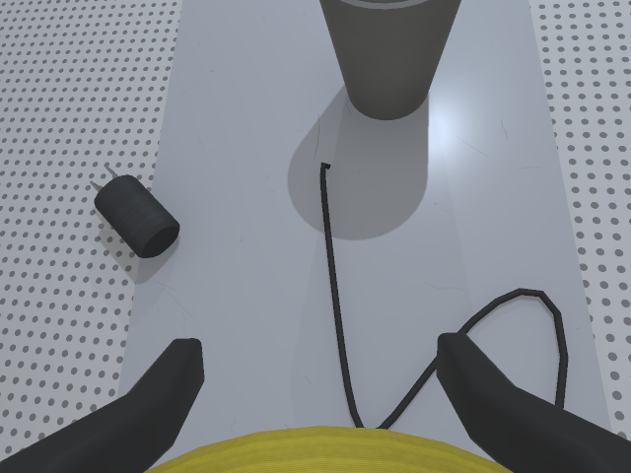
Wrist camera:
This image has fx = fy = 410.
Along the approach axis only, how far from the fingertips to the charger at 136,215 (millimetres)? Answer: 106 mm
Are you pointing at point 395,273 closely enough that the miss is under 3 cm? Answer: no
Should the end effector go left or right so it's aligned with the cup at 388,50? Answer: right
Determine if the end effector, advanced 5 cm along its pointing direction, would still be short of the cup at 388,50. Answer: yes
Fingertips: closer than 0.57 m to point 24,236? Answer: yes
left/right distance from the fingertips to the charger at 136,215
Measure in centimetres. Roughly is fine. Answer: left 10 cm
